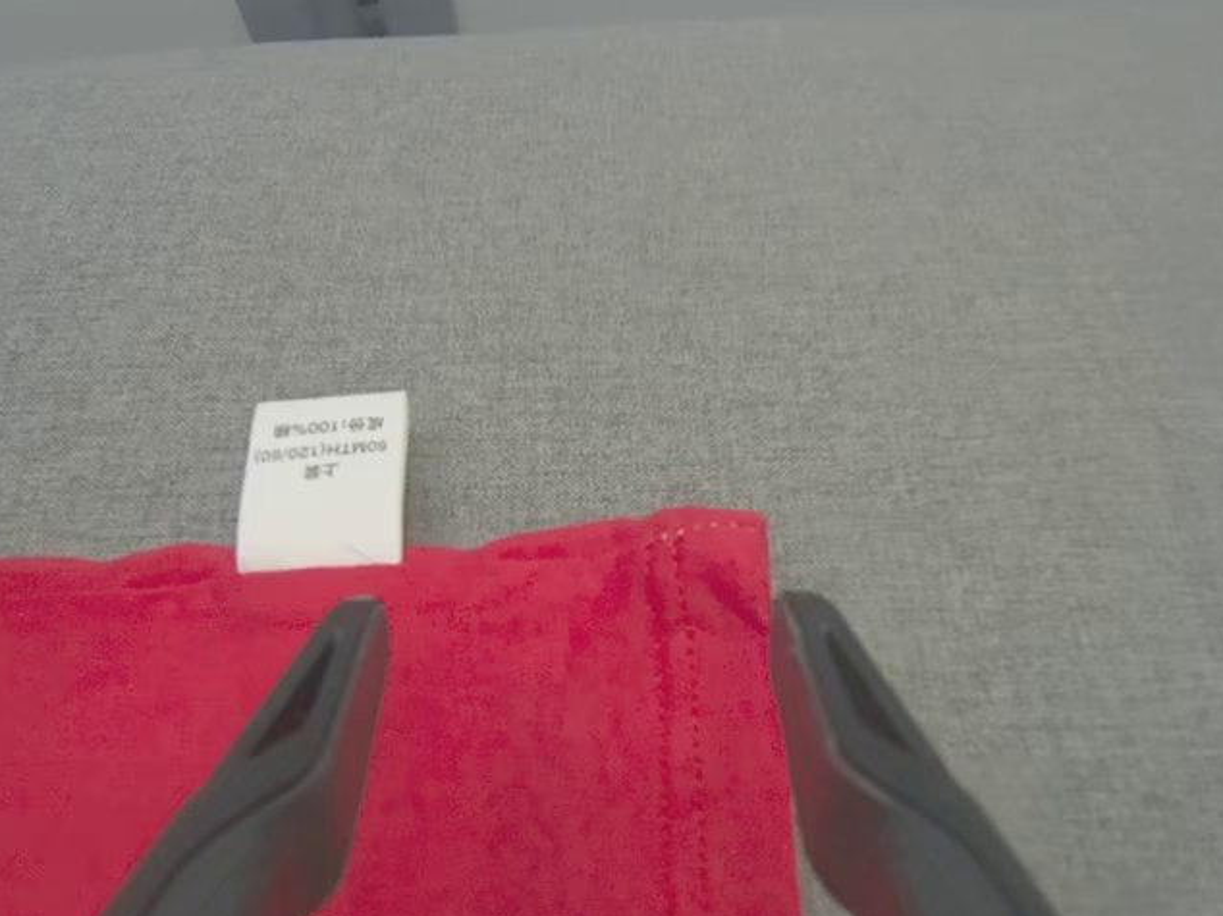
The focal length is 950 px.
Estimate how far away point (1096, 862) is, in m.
0.125
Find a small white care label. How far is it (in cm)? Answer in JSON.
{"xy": [323, 479], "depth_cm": 14.8}
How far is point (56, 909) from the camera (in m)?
0.127
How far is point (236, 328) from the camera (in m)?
0.187
